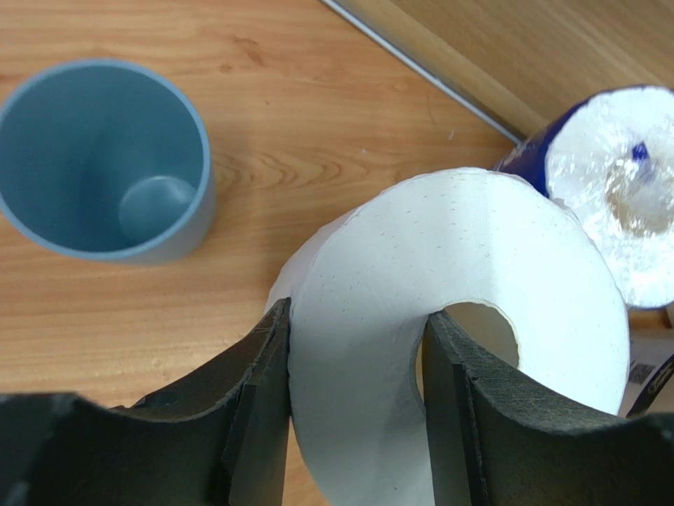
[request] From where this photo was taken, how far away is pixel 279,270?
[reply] Approximately 11.2 inches.
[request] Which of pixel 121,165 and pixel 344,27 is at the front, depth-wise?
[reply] Pixel 121,165.
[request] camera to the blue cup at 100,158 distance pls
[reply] Approximately 9.4 inches.
